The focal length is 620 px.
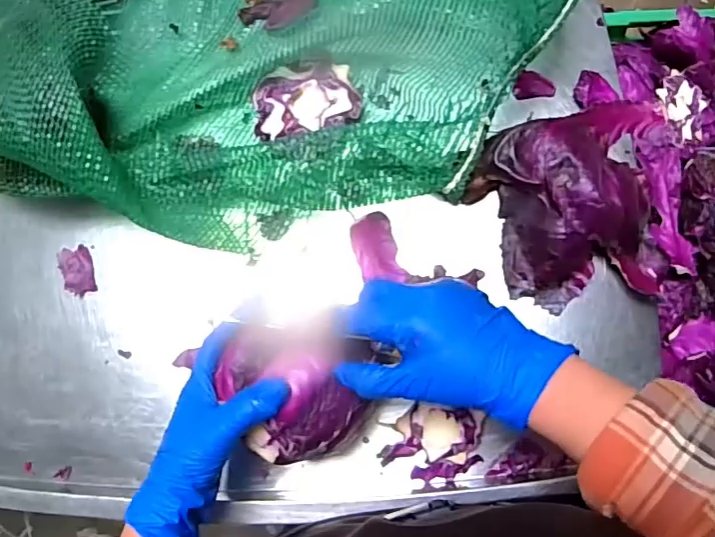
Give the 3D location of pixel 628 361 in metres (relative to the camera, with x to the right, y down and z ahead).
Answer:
(0.229, 0.079, 0.482)

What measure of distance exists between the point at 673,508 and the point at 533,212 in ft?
0.895

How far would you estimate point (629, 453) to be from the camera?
0.307 m

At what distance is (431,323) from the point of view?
0.356 metres

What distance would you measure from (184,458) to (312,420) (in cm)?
8.9

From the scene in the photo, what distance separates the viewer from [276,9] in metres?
0.547

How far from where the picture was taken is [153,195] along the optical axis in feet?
1.522

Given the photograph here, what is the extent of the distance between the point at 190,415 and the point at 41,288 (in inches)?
9.43

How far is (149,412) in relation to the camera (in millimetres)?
514

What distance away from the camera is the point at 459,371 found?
0.350 metres

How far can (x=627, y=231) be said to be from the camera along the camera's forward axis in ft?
1.546

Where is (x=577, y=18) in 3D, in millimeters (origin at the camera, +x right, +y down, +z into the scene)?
(212, -238, 529)

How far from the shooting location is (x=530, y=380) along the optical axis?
34.2cm

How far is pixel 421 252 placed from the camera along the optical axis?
0.495m

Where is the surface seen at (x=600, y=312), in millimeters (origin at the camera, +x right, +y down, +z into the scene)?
(206, 38, 493)
